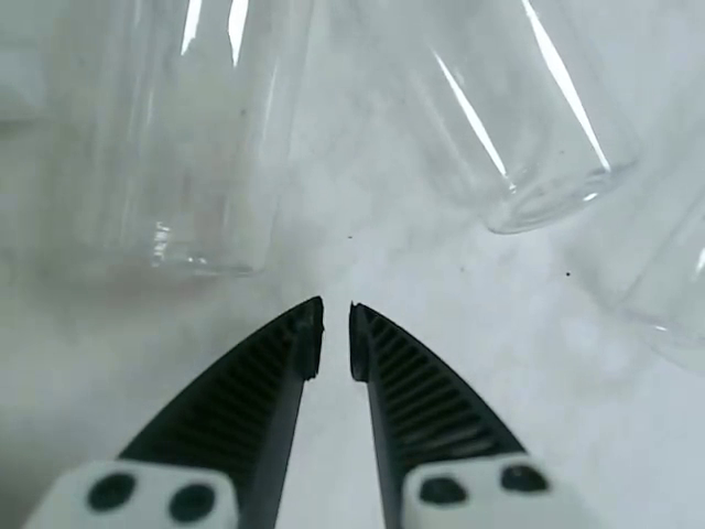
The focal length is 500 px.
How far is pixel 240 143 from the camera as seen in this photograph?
0.483 feet

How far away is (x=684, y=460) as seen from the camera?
0.180m

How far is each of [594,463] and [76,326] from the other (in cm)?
17.2

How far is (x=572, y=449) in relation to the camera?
170 mm

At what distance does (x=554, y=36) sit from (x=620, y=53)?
26 mm

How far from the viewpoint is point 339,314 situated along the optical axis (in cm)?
15.7

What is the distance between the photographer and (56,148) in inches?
5.47

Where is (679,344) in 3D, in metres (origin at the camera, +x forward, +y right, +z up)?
(0.179, 0.114, -0.029)

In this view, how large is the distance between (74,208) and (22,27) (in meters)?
0.051

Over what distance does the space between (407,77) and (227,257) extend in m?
0.079

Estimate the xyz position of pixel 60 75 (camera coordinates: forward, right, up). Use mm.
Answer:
(138, -84, 53)

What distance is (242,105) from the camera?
0.480ft

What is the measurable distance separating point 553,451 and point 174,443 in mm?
132

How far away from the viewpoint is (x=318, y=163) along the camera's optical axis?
153 millimetres

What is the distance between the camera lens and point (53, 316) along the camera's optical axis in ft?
0.463

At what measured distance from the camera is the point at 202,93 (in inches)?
5.66

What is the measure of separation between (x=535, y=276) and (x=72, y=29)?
0.158m

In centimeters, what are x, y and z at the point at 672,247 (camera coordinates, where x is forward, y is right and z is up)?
(17.5, 10.9, 0.6)
